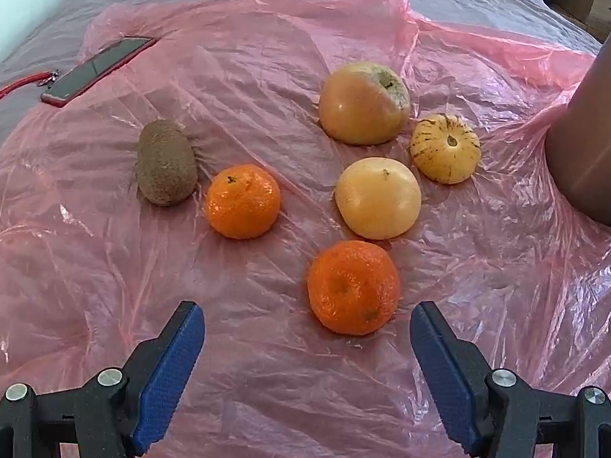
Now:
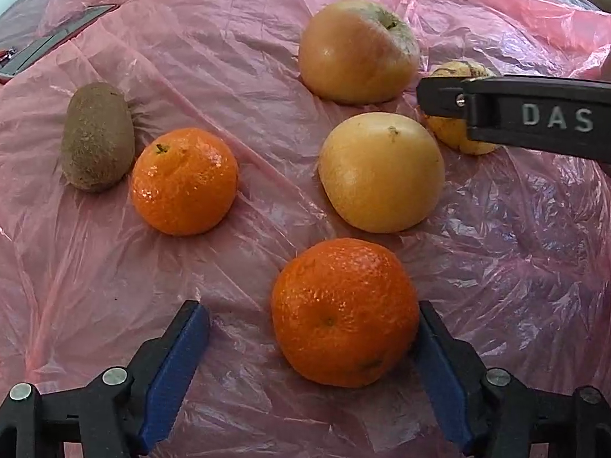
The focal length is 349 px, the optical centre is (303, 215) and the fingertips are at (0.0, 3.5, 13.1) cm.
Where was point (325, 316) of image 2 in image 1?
[343, 286]
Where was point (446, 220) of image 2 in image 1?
[422, 231]
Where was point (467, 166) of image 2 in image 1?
[441, 193]
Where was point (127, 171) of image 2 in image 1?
[192, 191]
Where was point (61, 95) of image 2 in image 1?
[124, 125]
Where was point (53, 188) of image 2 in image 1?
[131, 201]
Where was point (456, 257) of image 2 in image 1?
[427, 256]
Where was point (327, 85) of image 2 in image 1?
[340, 132]
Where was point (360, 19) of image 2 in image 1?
[366, 82]
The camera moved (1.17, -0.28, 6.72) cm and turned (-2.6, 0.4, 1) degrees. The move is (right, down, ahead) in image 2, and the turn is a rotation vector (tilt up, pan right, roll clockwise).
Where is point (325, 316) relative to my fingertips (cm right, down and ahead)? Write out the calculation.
Match in image 1: (343, 286)
Lens distortion: small
With the camera's turn undone = (343, 286) rotated by (2.6, -0.4, -1) degrees = (341, 269)
Disparity in y = 269 − 316 = -47 px
Pixels from centre = 269 − 215 = 54 px
Depth = (focal length × move down − pixels from centre × move ahead) / disparity = (349 × (-0.28) − 54 × 6.72) / (-47) = (-97.72 − 362.88) / (-47) = -460.6 / (-47) = 9.8 cm
Right of the camera = (x − centre x) × depth / focal length = (325 − 303) × 9.8 / 349 = 0.6 cm
Down from the camera = (y − centre y) × depth / focal length = (316 − 215) × 9.8 / 349 = 2.8 cm
From the fingertips = (right, down, depth) − fingertips = (0.6, 2.8, 9.8) − (0.0, 3.5, 13.1) = (0.6, -0.7, -3.3) cm
Is that point where the fingertips would close? maybe
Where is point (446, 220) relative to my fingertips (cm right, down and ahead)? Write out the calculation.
Match in image 1: (422, 231)
Lens distortion: small
With the camera's turn undone = (422, 231) rotated by (2.6, -0.4, -1) degrees = (419, 213)
Disparity in x = 419 − 446 = -27 px
Pixels from centre = 419 − 303 = 116 px
Depth = (focal length × move right − pixels from centre × move ahead) / disparity = (349 × 1.17 − 116 × 6.72) / (-27) = (408.33 − 779.52) / (-27) = -371.19 / (-27) = 13.7 cm
Right of the camera ≈ 6.0 cm
Down from the camera ≈ 0.2 cm
From the fingertips = (right, down, depth) − fingertips = (6.0, 0.2, 13.7) − (0.0, 3.5, 13.1) = (6.0, -3.3, 0.6) cm
Is that point where the fingertips would close? no
